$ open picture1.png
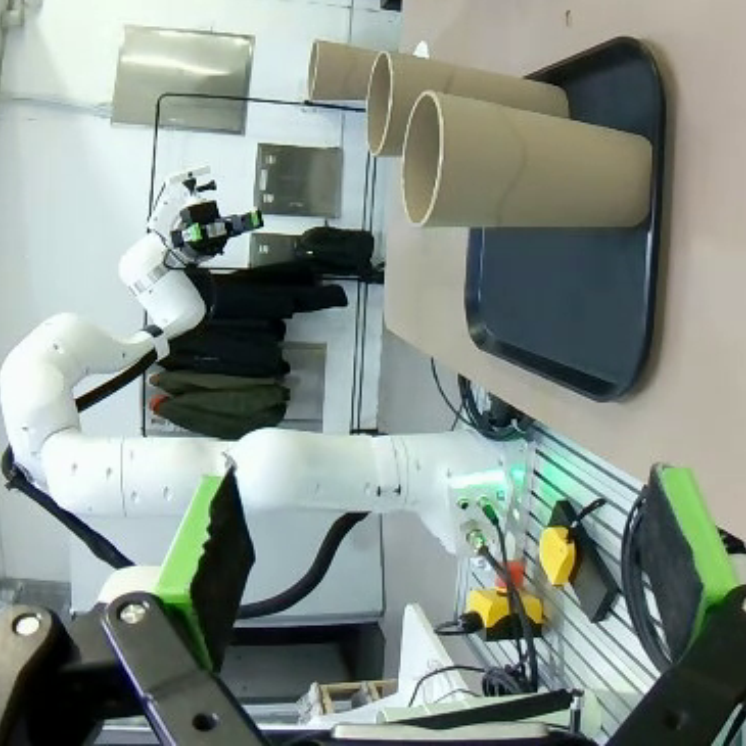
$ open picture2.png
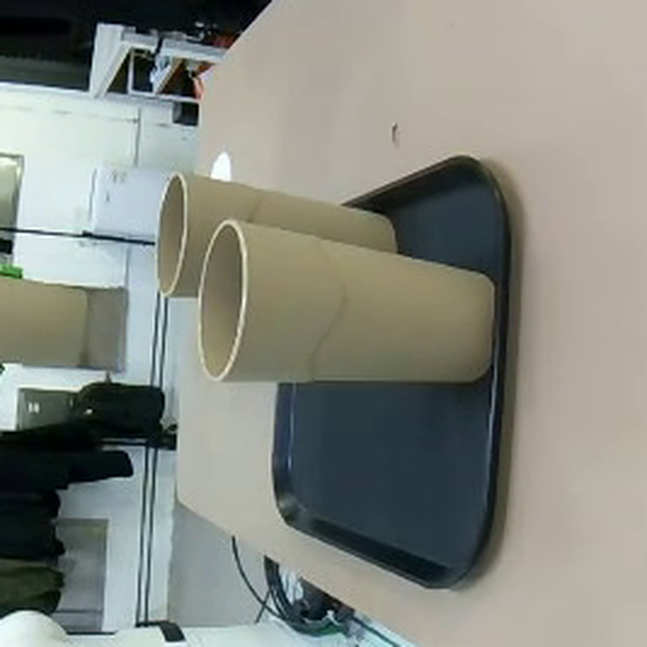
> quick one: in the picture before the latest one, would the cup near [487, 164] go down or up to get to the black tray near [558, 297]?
down
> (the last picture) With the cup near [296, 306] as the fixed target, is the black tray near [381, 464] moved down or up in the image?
up
